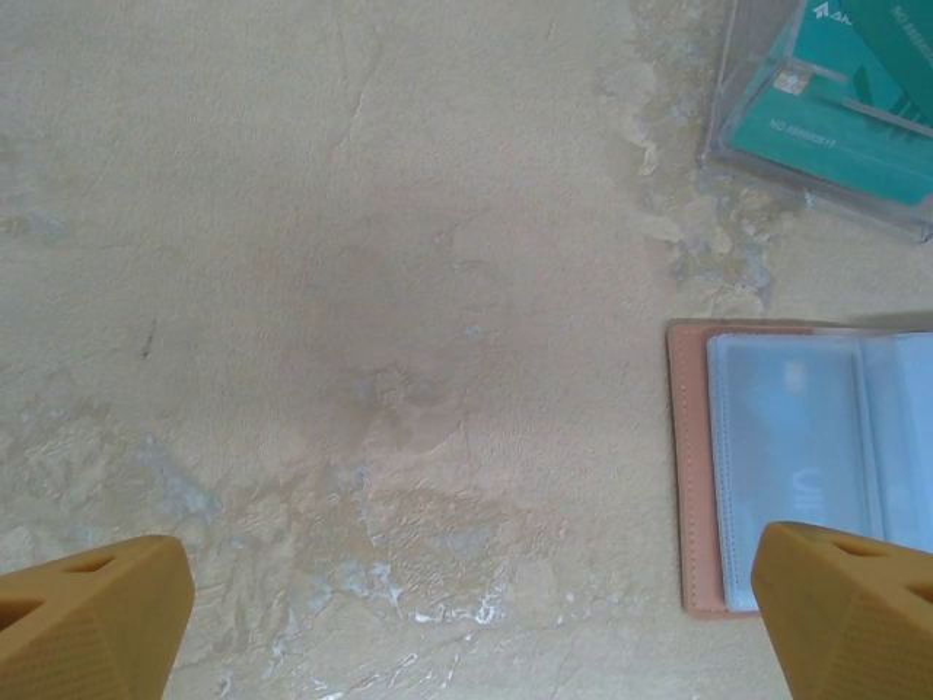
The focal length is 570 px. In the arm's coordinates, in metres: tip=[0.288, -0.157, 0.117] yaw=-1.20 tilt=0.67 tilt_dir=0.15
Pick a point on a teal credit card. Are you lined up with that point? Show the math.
Teal credit card: at (811, 123)
Where the gripper would land if lowered vertically: (413, 506)
Gap right in the picture ≈ 0.142 m
Gap up in the picture ≈ 0.138 m
Picture right, in the arm's axes = (cos(yaw), sin(yaw)) = (cos(-1.20), sin(-1.20)) = (0.362, -0.932)
Picture up, in the arm's axes = (-sin(yaw), cos(yaw)) = (0.932, 0.362)
Move = gap right * picture right + gap up * picture up = 0.142 * (0.362, -0.932) + 0.138 * (0.932, 0.362) = (0.180, -0.082) m
Target = tip + move = (0.288, -0.157) + (0.180, -0.082) = (0.468, -0.239) m
Length of the move = sqrt(0.180^2 + (-0.082)^2) = 0.198 m
Lined up (within 0.02 m)? 0.198 >= 0.02, so no
